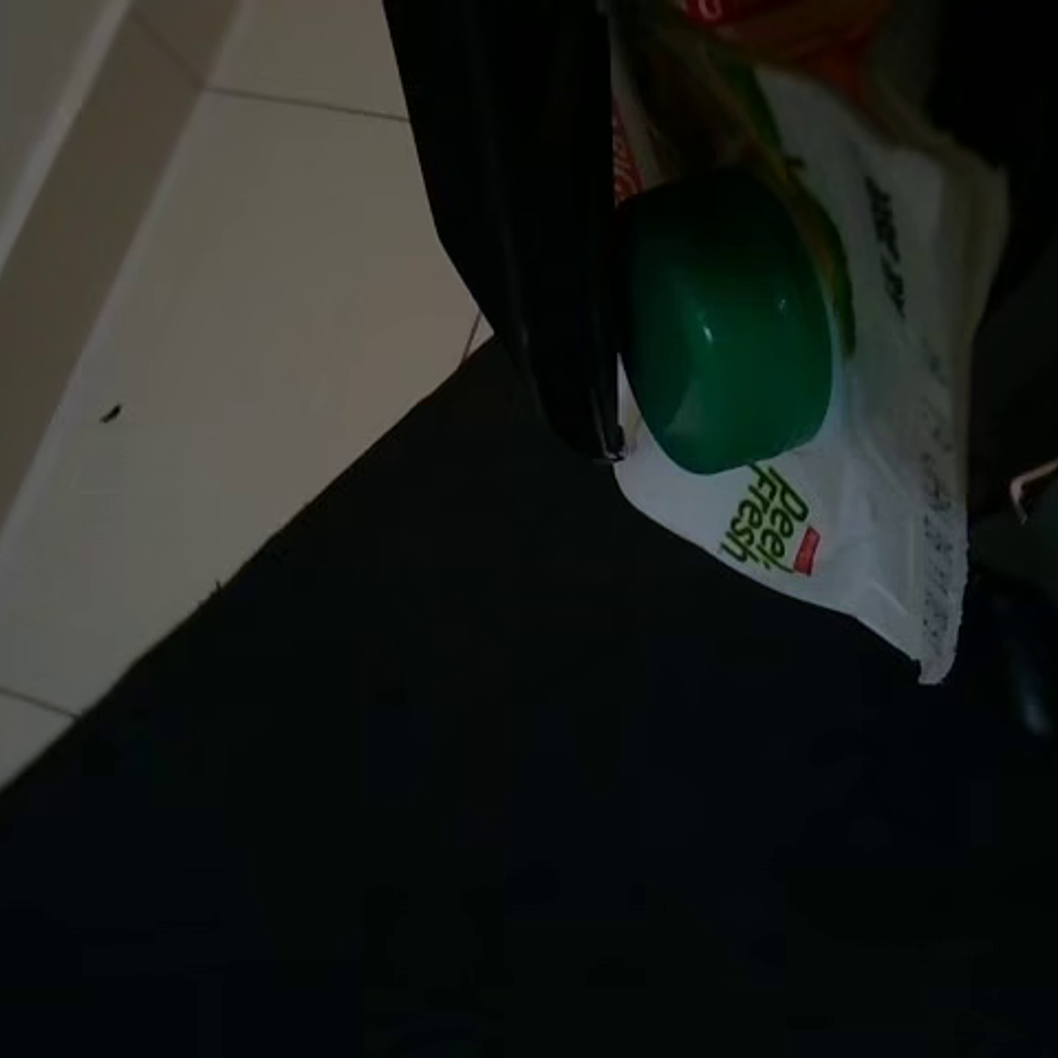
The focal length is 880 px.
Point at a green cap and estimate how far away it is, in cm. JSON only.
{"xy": [726, 318], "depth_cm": 7.5}
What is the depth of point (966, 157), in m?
0.067
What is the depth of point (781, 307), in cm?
7.6
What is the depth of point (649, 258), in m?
0.077
